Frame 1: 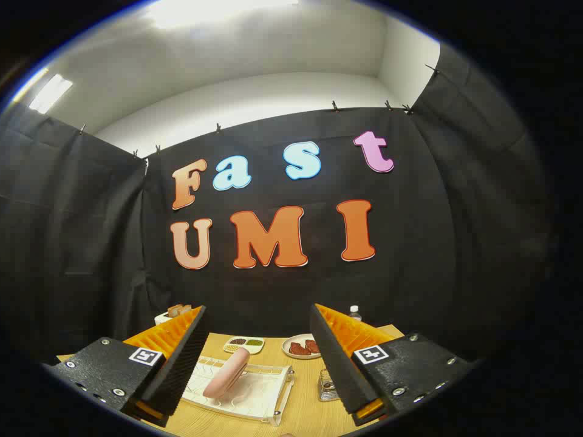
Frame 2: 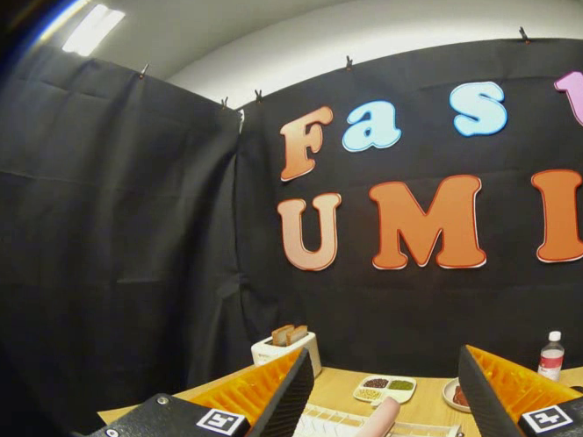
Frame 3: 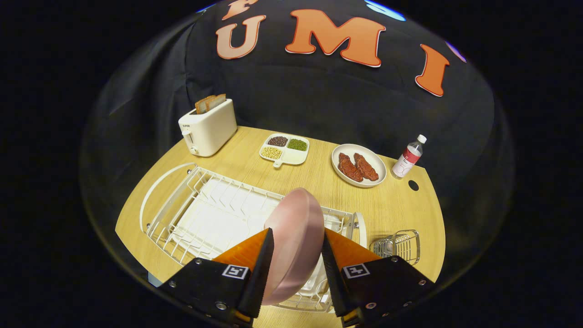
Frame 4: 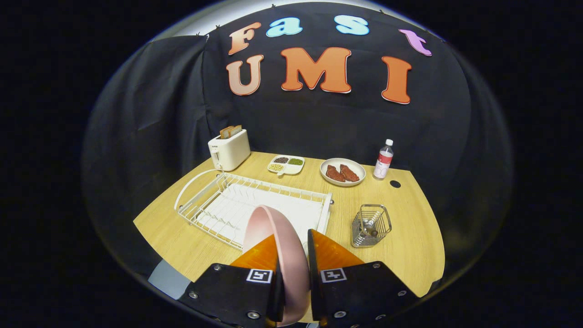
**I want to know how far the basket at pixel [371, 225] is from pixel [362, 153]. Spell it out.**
forty-eight centimetres

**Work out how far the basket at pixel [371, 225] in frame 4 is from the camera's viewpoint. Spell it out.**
thirty-four centimetres

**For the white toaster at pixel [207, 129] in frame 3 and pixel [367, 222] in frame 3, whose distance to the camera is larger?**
the white toaster at pixel [207, 129] in frame 3

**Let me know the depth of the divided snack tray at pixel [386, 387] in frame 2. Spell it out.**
fifty-nine centimetres

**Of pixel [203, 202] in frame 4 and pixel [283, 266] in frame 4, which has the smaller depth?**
pixel [283, 266] in frame 4

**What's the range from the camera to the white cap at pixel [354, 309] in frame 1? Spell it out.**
fifty-nine centimetres

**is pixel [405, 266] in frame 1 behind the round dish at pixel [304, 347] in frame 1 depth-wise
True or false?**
true

